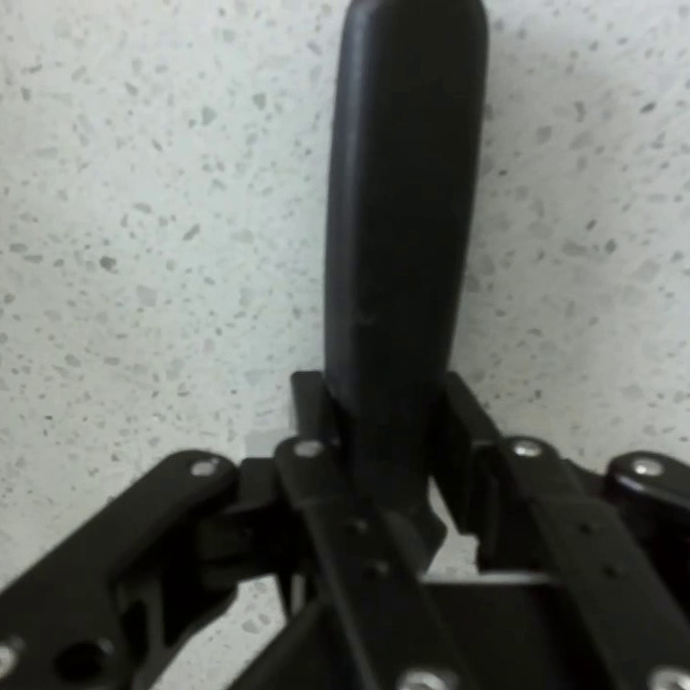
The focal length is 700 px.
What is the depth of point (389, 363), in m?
0.15
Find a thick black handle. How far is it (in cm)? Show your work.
Pixel: (411, 82)
Edges: (326, 240), (464, 254)
Apparent size = √((464 − 326)² + (254 − 240)²) = 139 px
Physical size ≈ 2.7 cm
Depth = focal length × physical size ÷ apparent size = 700 × 2.7 ÷ 139 = 13.6 cm
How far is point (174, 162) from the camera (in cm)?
16.2
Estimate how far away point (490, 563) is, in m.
0.13
